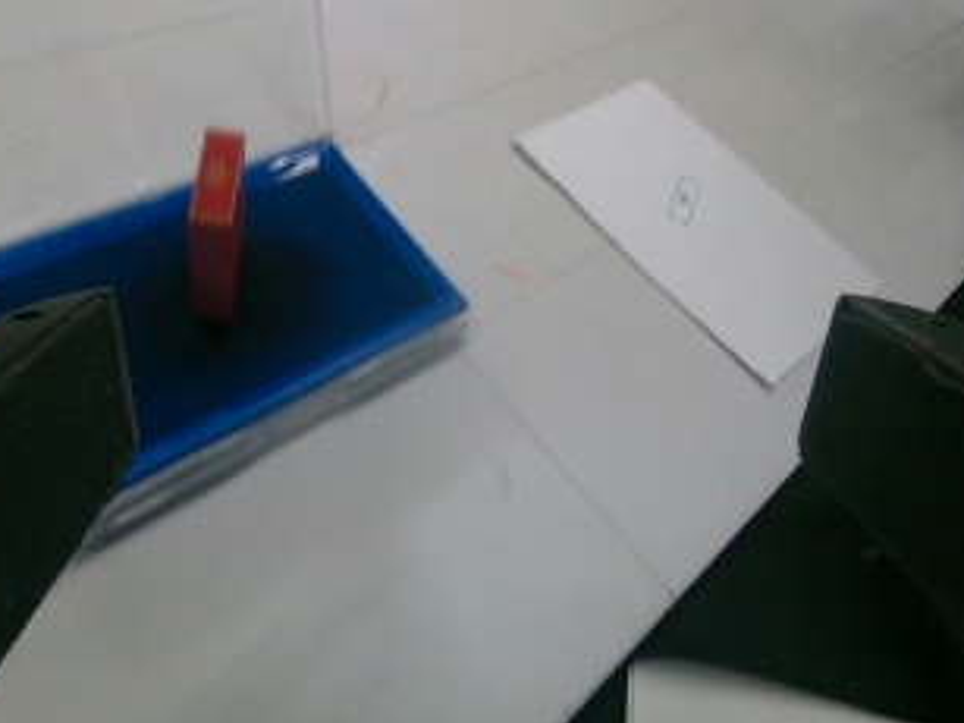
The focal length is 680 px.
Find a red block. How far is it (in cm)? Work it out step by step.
Pixel: (218, 180)
Opposite edges: (216, 130), (216, 322)
Size in the image = 322 - 130 = 192 px
Physical size ≈ 5.2 cm
Distance from the camera = focal length × physical size / size in the image = 680 × 5.2 / 192 = 18.4 cm
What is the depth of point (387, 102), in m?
0.29
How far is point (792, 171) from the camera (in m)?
0.33
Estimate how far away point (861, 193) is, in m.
0.33
